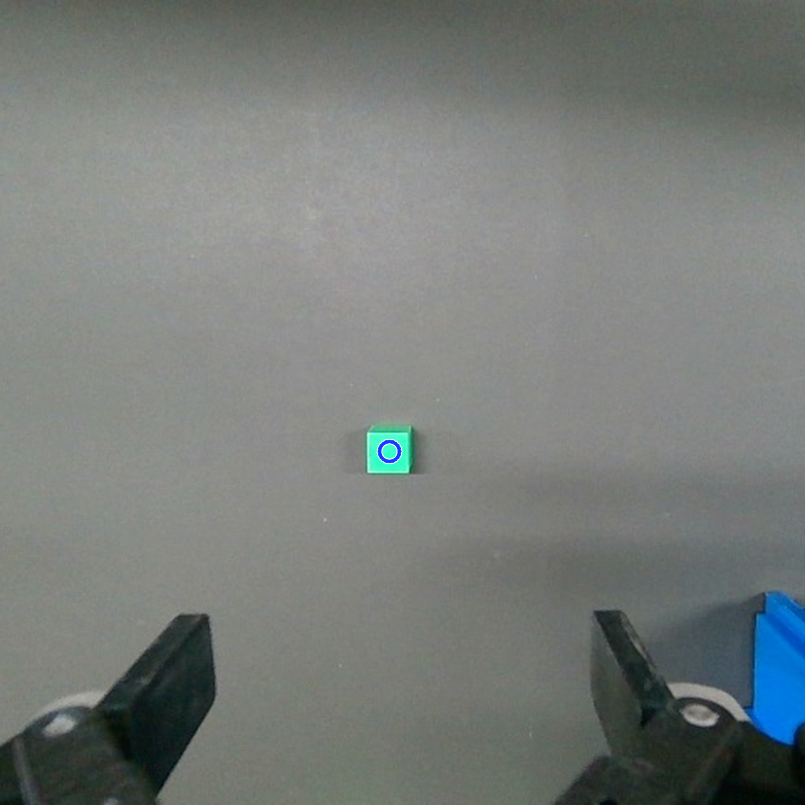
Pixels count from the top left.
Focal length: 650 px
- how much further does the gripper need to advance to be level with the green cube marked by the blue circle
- ~0.389 m
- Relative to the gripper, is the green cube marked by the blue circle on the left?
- yes
